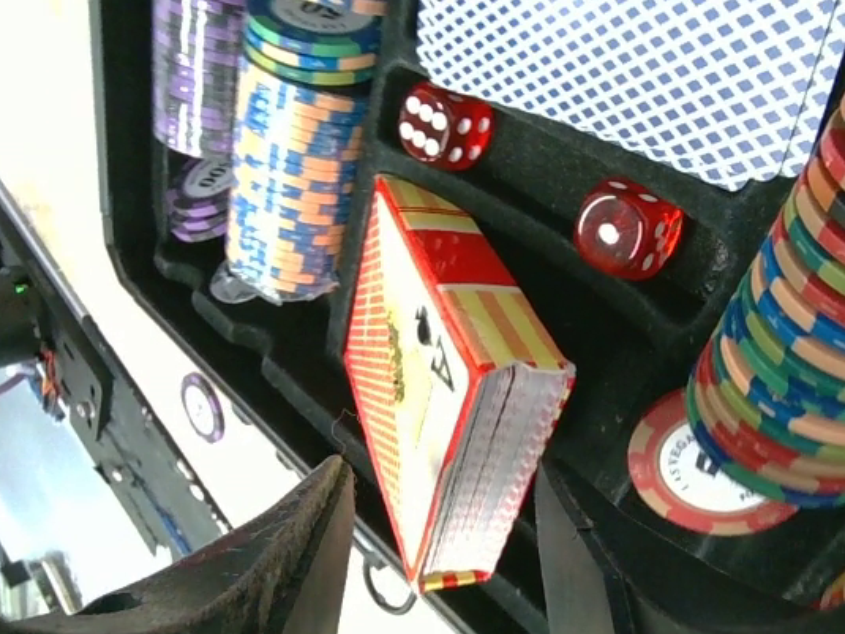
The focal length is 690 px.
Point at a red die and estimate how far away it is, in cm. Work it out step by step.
Position in the image: (626, 231)
Edge pixels: (581, 208), (672, 254)
Size in the image = sqrt((672 - 581)**2 + (254 - 208)**2) = 102 px
Physical size ~ 2.3 cm
Distance from the camera = focal length * physical size / size in the image = 690 * 2.3 / 102 = 15.6 cm
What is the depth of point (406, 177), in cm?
18.5
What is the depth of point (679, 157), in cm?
13.2
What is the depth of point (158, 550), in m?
0.465
